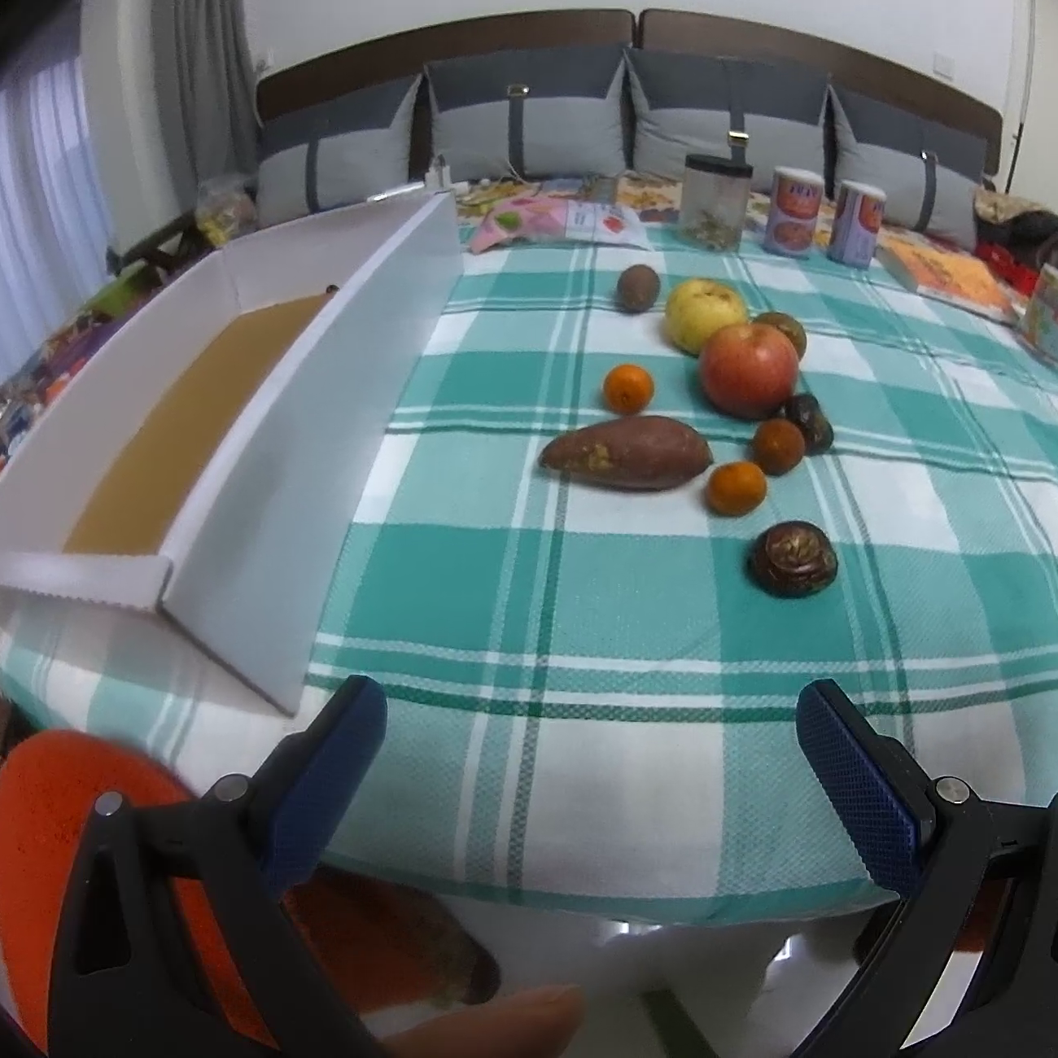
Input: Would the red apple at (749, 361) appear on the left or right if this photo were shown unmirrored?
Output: right
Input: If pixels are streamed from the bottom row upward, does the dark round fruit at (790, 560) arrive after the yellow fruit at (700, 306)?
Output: no
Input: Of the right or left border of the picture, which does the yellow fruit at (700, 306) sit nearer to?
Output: right
